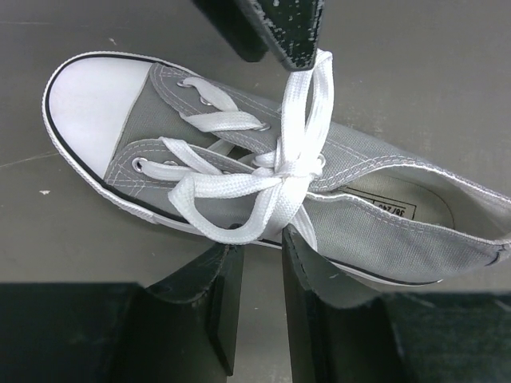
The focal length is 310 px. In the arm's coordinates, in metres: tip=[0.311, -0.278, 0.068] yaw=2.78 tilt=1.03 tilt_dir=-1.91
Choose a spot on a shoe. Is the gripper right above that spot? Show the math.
Shoe: at (196, 155)
Where the gripper would land: (261, 232)
Error right in the image ≈ -0.033 m
Error up in the image ≈ 0.038 m
Image right, in the arm's axes = (cos(yaw), sin(yaw)) = (cos(2.78), sin(2.78)) = (-0.935, 0.354)
Image up, in the arm's axes = (-sin(yaw), cos(yaw)) = (-0.354, -0.935)
Move = error right × image right + error up × image up = -0.033 × (-0.935, 0.354) + 0.038 × (-0.354, -0.935) = (0.017, -0.047) m
Goal = tip + move = (0.311, -0.278) + (0.017, -0.047) = (0.328, -0.325) m
Distance to move = √(0.017² + (-0.047)²) = 0.050 m
Lined up (within 0.02 m)? 0.050 ≥ 0.02, so no
